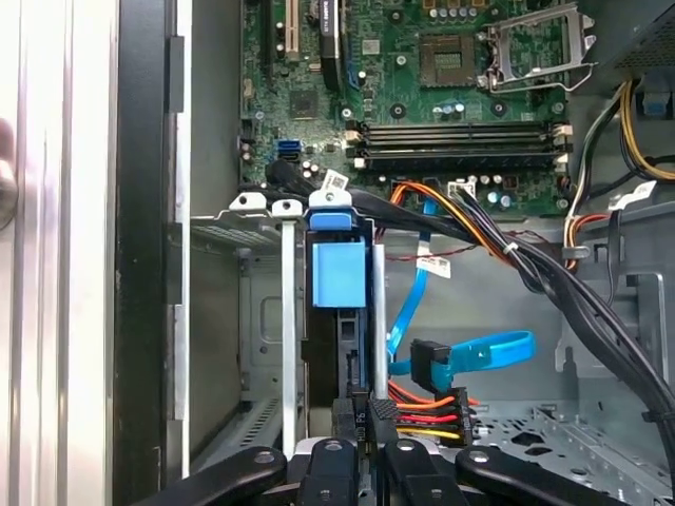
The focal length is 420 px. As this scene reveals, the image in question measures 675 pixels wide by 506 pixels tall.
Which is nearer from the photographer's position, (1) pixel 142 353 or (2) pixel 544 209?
(1) pixel 142 353

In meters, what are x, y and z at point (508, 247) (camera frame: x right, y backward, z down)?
(0.103, -0.247, -0.006)

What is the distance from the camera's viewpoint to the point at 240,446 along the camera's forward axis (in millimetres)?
214

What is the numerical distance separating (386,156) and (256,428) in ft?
0.653

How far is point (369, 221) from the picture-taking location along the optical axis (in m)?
0.182

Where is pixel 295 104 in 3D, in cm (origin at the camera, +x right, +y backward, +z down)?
(-3.0, -31.7, -11.6)

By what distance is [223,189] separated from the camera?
26.8 cm

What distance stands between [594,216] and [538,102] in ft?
0.316

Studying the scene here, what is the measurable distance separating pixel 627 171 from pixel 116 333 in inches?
13.91

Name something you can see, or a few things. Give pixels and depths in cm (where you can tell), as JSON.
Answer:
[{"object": "blue data cable", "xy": [474, 353]}, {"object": "disk", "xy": [339, 272], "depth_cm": 16.9}]

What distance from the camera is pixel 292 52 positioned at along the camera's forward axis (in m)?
0.308

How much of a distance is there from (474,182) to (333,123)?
11.2 cm

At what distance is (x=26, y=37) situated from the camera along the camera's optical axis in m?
0.354

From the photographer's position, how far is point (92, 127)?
34.6cm

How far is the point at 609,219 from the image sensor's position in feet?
0.818

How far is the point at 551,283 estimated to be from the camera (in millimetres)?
237

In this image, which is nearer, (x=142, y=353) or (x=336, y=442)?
(x=336, y=442)

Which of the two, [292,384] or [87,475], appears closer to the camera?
[292,384]
